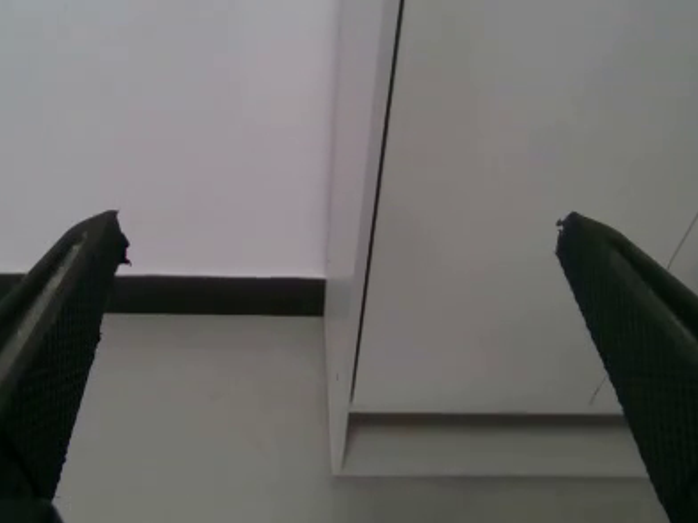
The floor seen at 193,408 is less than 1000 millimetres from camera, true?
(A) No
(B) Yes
B
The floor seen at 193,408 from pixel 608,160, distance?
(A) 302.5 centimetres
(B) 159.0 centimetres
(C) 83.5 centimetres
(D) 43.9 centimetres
D
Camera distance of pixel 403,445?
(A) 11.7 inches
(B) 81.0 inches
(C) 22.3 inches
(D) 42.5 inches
C
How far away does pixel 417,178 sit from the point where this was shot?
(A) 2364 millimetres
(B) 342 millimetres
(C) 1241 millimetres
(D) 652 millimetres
B
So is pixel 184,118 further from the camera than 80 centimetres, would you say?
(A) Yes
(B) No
B
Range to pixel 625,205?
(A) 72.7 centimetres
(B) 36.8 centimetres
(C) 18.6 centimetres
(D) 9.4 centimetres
B
